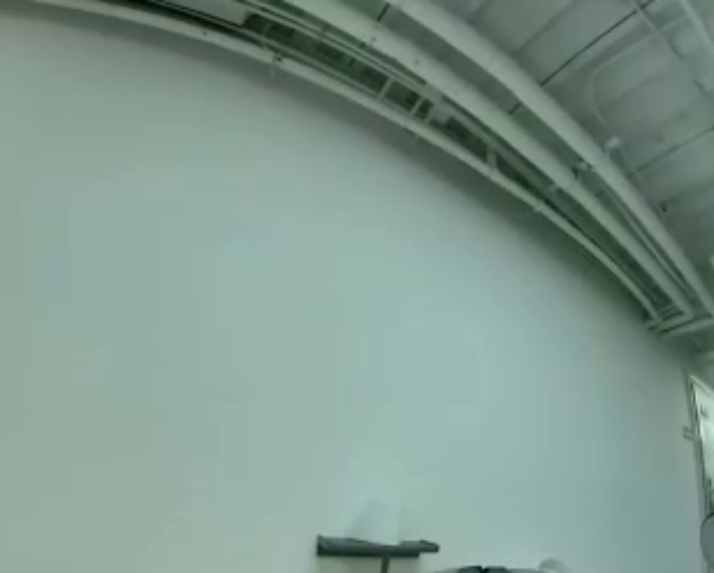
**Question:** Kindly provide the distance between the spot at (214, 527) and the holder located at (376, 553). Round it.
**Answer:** 38 centimetres.

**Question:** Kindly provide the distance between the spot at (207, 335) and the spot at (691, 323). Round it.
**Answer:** 304 centimetres.

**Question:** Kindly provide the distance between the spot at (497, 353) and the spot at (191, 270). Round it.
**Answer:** 102 centimetres.

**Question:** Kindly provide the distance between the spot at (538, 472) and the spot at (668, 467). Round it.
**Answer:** 146 centimetres.

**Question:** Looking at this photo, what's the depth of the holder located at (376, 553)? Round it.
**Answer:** 68 centimetres.

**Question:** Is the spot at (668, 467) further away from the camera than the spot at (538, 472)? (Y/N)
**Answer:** Y.

